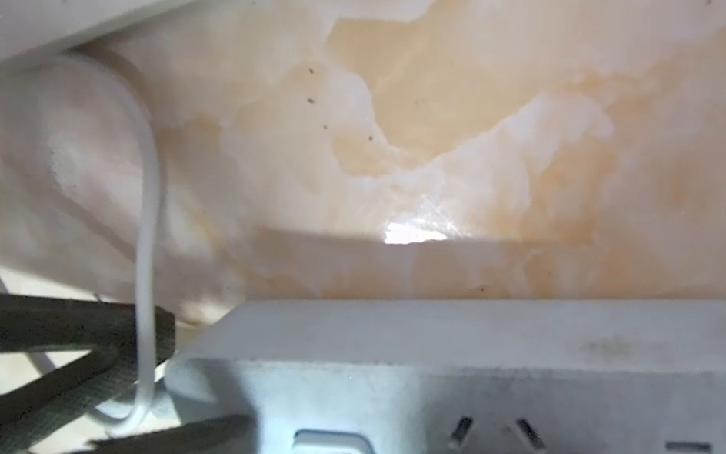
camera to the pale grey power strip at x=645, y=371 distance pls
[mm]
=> Close to 81 millimeters.
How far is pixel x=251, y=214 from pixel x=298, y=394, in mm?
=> 44 millimeters or so.
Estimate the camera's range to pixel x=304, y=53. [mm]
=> Roughly 117 millimeters.
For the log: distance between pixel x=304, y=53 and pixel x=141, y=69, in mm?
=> 41 millimeters or so.
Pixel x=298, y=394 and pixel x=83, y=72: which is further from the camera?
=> Pixel x=83, y=72 is further away.
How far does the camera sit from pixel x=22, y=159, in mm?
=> Around 160 millimeters.
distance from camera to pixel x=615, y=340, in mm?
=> That's 90 millimeters.
